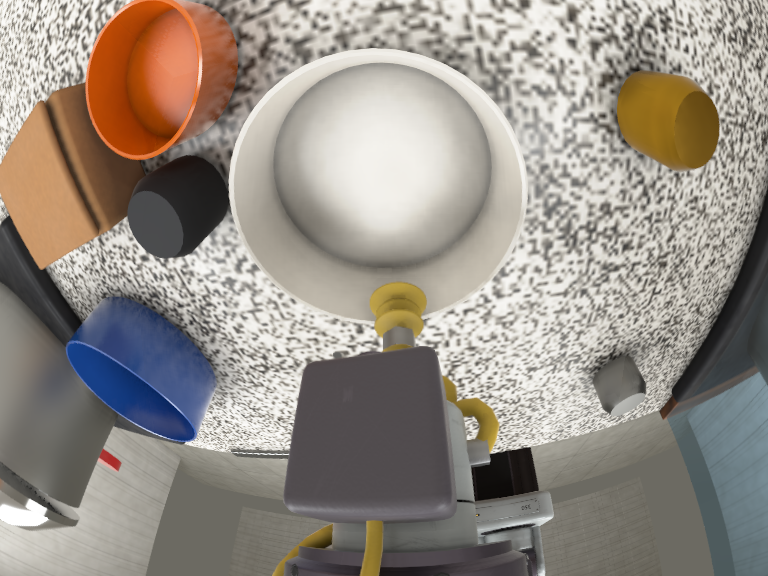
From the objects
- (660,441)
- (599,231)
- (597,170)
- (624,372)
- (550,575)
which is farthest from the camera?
(550,575)

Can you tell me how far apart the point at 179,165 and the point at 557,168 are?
0.730 ft

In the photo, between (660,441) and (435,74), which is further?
(660,441)

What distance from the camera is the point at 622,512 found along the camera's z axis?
3839mm

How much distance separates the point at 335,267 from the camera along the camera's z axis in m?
0.192

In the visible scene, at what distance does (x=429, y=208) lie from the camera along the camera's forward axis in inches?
6.96

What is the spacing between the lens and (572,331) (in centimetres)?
24.0

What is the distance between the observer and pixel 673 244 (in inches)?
6.99

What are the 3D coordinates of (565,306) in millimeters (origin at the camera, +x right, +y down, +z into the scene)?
(147, 15, 223)

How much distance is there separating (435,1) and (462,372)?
0.929 ft

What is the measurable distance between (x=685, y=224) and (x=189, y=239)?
35.5 centimetres

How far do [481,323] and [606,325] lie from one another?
0.420ft

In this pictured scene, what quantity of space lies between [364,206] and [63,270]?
14.49 inches

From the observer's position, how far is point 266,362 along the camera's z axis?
283 millimetres

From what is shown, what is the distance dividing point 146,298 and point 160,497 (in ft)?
16.299

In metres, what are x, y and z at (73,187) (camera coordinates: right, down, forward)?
(-0.177, -0.057, 0.107)

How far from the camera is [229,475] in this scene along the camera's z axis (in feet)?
12.225

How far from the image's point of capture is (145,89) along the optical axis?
12.6 centimetres

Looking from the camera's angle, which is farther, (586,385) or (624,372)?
(586,385)

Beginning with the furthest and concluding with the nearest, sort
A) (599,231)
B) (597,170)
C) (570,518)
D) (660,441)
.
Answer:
1. (570,518)
2. (660,441)
3. (599,231)
4. (597,170)

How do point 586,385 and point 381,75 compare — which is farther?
point 586,385

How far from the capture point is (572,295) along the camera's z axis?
0.216 metres

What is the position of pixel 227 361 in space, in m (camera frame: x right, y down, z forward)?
(-0.162, 0.076, 0.289)
